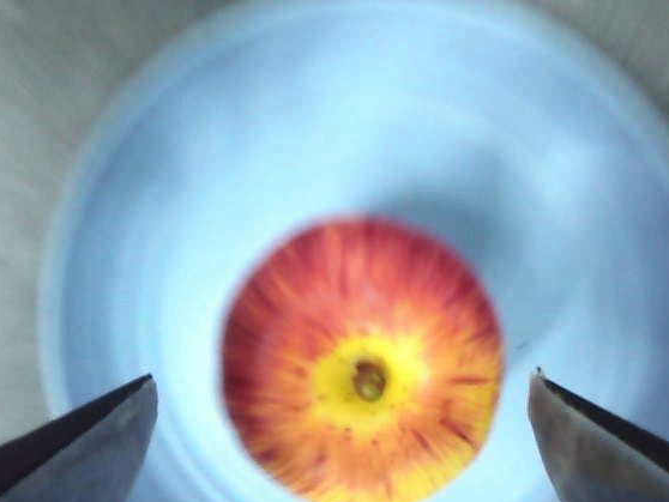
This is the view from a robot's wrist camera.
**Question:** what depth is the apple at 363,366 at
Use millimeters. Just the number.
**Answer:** 117

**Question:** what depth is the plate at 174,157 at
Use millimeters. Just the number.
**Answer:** 191

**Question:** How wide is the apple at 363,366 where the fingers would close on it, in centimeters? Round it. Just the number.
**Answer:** 6

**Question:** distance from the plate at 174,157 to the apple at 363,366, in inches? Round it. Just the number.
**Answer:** 5

